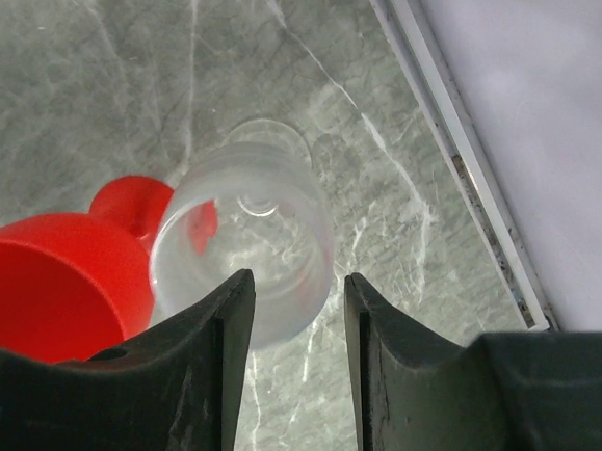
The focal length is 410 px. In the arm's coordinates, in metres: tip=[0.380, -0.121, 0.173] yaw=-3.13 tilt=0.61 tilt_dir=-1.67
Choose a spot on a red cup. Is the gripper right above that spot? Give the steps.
Red cup: pixel (33, 284)
Where the gripper would land: (295, 191)
Offset right in the image ~ -0.129 m
Offset up in the image ~ -0.023 m
Image right, in the arm's axes = (cos(yaw), sin(yaw)) = (cos(-3.13), sin(-3.13)) = (-1.000, -0.012)
Image up, in the arm's axes = (-sin(yaw), cos(yaw)) = (0.012, -1.000)
Move = offset right * image right + offset up * image up = -0.129 * (-1.000, -0.012) + (-0.023) * (0.012, -1.000) = (0.129, 0.025) m
Target = tip + move = (0.380, -0.121) + (0.129, 0.025) = (0.509, -0.096) m
Distance to move = sqrt(0.129**2 + 0.025**2) = 0.131 m
Lined up (within 0.02 m)? 0.131 >= 0.02, so no
